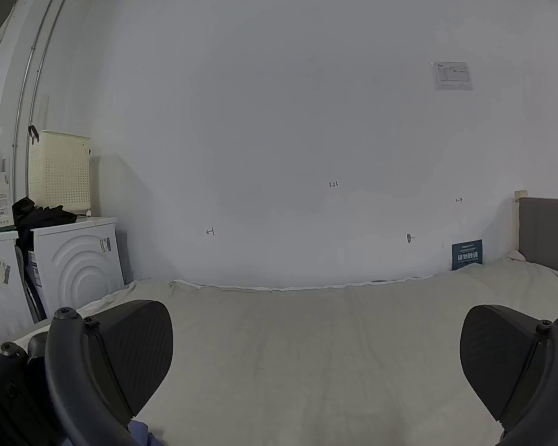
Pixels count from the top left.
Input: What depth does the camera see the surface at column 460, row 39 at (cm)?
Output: ~87.3 centimetres
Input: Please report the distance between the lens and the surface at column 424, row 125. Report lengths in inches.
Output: ~39.9 inches
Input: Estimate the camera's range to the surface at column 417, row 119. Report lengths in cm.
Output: ~101.7 centimetres
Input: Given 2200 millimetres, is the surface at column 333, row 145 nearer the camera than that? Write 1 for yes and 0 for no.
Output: 1
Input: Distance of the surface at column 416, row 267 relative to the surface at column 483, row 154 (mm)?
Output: ~657 millimetres
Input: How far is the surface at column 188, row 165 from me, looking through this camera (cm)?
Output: ~131.3 centimetres
